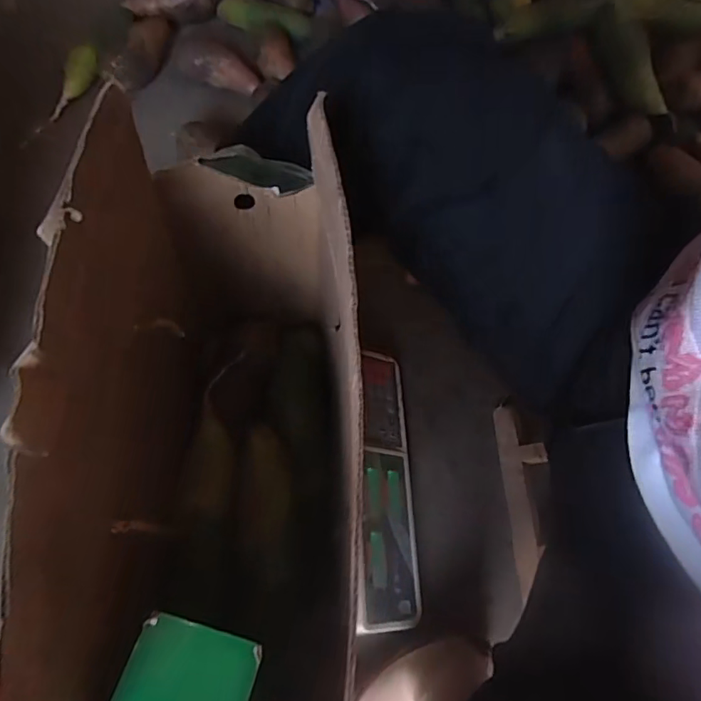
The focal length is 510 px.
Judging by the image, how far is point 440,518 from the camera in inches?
24.88

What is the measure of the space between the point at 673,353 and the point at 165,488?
34.9 centimetres

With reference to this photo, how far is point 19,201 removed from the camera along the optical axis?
77.0cm

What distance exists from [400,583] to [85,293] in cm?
46.1

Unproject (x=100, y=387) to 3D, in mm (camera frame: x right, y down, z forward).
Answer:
(-137, 20, 281)

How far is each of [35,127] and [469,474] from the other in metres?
0.88

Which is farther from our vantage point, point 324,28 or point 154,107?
point 324,28

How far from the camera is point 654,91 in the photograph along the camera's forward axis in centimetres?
76.9

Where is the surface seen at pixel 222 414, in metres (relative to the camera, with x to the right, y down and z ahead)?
(-0.123, 0.062, 0.492)

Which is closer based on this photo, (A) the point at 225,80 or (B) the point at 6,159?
(B) the point at 6,159

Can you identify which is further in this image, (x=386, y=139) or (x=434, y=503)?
(x=434, y=503)

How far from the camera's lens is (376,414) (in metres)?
0.64

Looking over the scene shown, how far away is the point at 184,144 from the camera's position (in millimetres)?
733

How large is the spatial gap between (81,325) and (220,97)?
0.75 meters

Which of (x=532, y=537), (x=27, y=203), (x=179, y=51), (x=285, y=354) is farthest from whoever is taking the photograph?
(x=179, y=51)

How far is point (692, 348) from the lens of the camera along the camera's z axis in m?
0.24

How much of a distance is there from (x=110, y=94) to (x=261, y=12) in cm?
79.1

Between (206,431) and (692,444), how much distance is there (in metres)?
0.37

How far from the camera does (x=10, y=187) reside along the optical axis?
2.522ft

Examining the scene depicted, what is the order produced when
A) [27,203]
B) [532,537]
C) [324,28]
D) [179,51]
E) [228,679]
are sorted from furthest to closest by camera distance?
[324,28] > [179,51] > [27,203] > [532,537] > [228,679]

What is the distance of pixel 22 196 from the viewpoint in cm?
77.7

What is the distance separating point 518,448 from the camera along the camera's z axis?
0.64 meters

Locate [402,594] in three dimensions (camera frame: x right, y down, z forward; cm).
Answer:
(5.8, 26.9, 56.5)
